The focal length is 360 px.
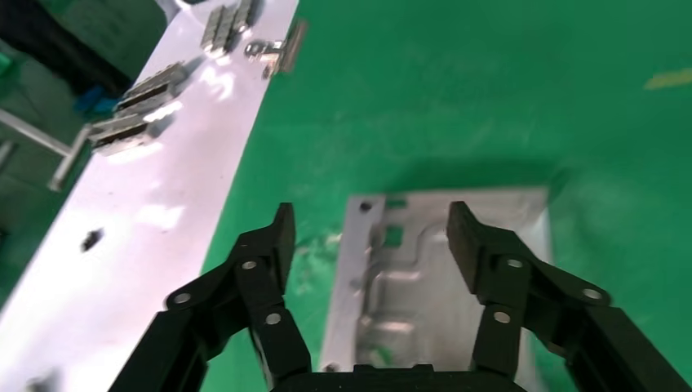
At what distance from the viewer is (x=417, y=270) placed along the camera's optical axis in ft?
0.696

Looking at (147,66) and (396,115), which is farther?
(147,66)

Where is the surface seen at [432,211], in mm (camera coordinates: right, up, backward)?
(54, -7, -225)

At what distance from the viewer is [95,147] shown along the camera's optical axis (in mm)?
612

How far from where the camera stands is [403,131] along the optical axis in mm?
265

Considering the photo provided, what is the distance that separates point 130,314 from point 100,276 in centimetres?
10.0

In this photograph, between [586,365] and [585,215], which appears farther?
[585,215]

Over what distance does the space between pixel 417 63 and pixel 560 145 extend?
13.2cm

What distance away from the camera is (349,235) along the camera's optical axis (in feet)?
0.771

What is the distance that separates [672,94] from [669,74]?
1.5 centimetres

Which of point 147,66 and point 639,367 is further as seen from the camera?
point 147,66

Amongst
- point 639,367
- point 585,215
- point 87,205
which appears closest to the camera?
point 639,367

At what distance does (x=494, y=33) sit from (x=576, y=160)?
13.0 centimetres

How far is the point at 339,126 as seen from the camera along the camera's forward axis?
0.290 metres

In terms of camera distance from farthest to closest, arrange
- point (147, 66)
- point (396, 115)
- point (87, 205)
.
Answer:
point (147, 66) → point (87, 205) → point (396, 115)

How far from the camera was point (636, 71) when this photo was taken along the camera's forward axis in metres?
0.220

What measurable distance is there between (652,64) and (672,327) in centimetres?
15.9

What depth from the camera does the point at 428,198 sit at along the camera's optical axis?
0.758 feet

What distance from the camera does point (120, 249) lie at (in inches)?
19.55

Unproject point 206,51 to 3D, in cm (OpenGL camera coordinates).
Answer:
(-26.4, 28.2, -66.5)

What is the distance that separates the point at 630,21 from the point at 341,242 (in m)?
0.245

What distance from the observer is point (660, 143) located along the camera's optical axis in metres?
0.196

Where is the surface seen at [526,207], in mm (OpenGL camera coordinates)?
(104, -4, -205)
